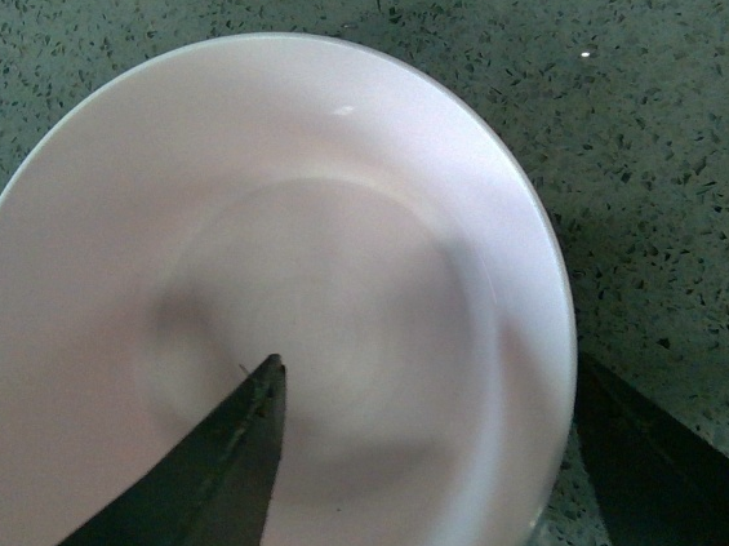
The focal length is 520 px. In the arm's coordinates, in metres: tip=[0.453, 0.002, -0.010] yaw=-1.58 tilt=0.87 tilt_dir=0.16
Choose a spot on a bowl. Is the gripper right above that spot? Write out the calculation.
Bowl: pixel (256, 196)
Spot straight below the gripper: (434, 379)
Error right in the image ≈ -0.046 m
Error up in the image ≈ 0.048 m
Image right, in the arm's axes = (cos(yaw), sin(yaw)) = (cos(-1.58), sin(-1.58)) = (-0.009, -1.000)
Image up, in the arm's axes = (-sin(yaw), cos(yaw)) = (1.000, -0.009)
Move = error right × image right + error up × image up = -0.046 × (-0.009, -1.000) + 0.048 × (1.000, -0.009) = (0.048, 0.046) m
New position = tip + move = (0.453, 0.002) + (0.048, 0.046) = (0.501, 0.048) m
Length of the move = √(0.048² + 0.046²) = 0.066 m
Lined up (within 0.02 m)? 0.066 ≥ 0.02, so no
